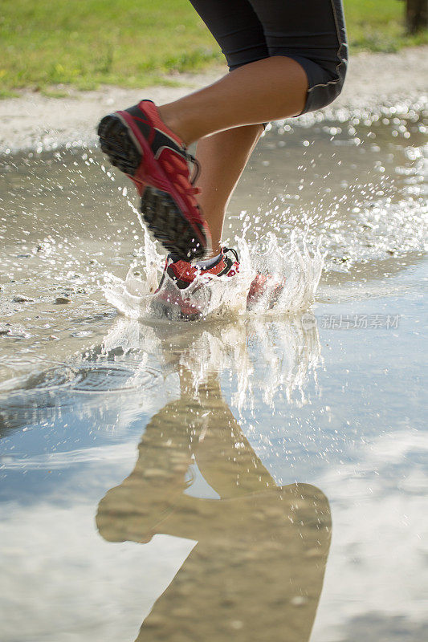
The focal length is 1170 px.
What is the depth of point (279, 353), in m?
1.797
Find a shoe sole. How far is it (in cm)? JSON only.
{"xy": [149, 193], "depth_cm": 175.1}
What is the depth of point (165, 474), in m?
1.439
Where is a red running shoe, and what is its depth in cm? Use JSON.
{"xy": [157, 177], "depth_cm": 174.2}
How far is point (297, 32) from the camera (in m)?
1.806
